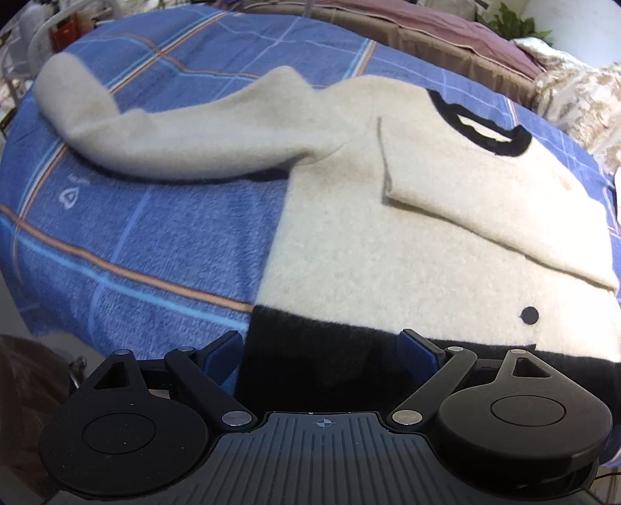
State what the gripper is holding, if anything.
Nothing, it is empty.
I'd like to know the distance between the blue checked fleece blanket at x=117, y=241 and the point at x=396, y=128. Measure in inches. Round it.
about 12 inches
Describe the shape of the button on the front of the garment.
The button is round.
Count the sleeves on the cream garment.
Two sleeves.
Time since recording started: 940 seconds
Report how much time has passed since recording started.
940 seconds have passed since recording started.
